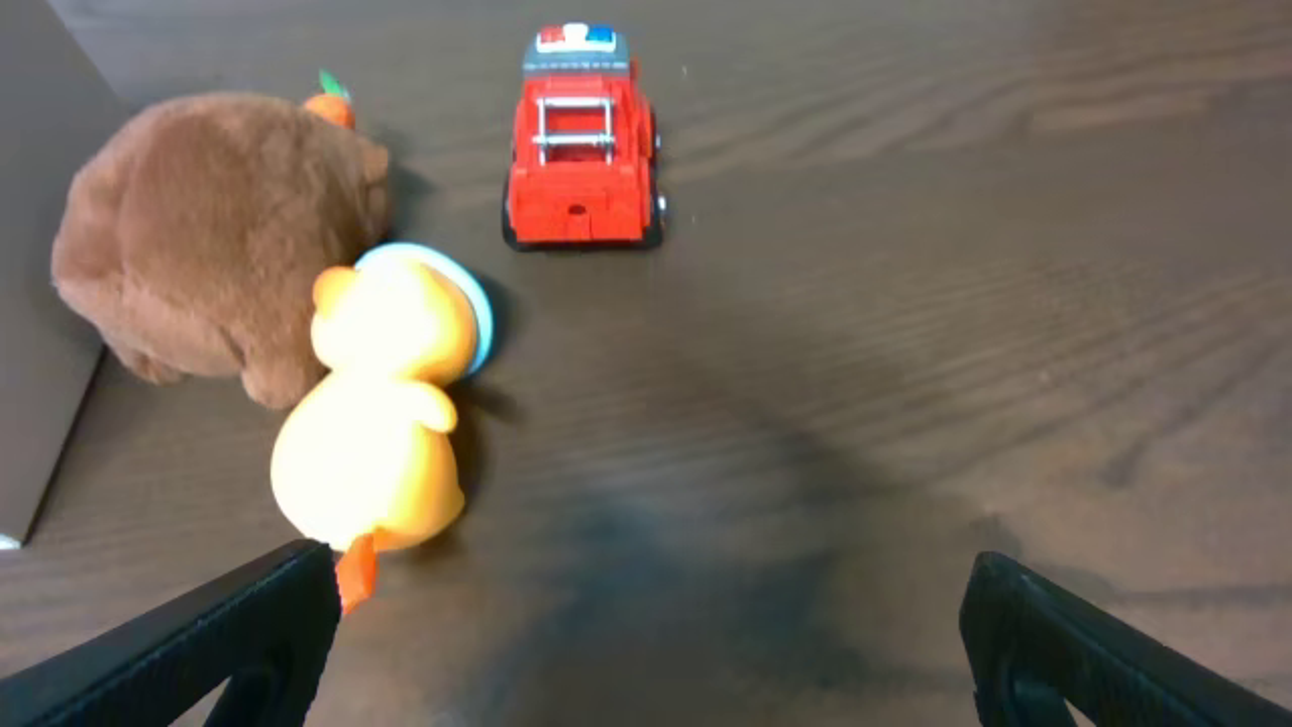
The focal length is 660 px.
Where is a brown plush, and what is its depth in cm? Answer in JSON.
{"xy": [231, 194], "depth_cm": 20.1}
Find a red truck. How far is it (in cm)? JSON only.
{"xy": [580, 194], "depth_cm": 24.1}
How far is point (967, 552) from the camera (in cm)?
20.5
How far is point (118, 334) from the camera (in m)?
0.205
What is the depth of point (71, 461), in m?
0.225
